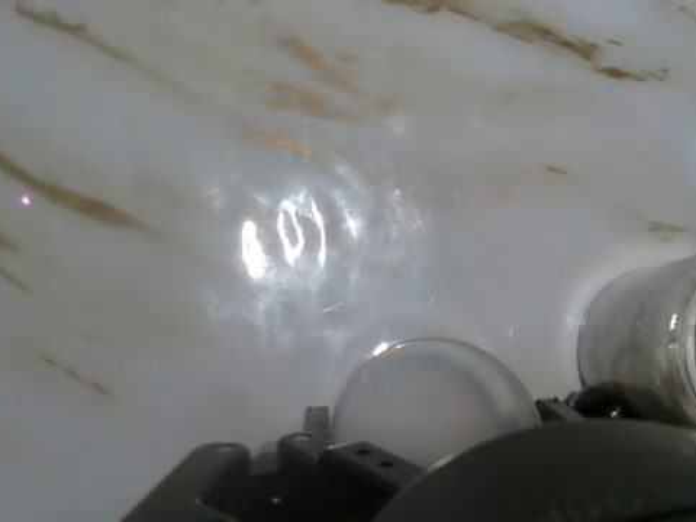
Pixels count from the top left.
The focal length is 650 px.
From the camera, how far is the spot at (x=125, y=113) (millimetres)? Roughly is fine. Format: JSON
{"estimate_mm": 250}
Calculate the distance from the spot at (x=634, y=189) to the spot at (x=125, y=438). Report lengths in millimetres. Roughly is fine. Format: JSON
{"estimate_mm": 212}
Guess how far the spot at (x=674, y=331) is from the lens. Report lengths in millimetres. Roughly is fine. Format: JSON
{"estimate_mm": 188}
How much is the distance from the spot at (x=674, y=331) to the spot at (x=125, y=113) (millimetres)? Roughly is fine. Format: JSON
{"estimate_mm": 203}
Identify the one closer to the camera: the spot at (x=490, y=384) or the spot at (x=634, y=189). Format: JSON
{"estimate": "spot at (x=490, y=384)"}
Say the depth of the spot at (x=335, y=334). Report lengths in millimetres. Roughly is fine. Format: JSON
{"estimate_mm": 243}
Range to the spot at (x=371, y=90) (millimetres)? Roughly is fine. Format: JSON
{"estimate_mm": 257}
